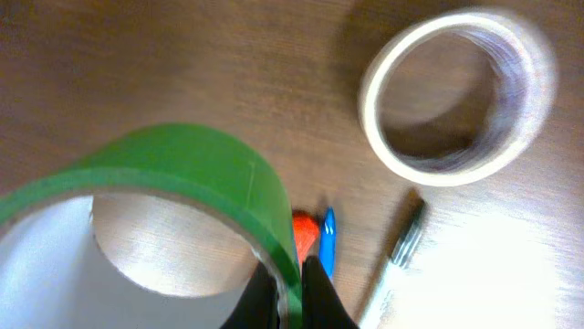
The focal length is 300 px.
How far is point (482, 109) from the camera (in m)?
0.178
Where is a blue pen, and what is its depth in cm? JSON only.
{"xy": [329, 228], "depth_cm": 21.2}
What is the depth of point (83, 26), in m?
0.177
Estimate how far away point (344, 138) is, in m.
0.191
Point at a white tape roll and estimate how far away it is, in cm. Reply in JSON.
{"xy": [516, 46], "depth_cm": 14.5}
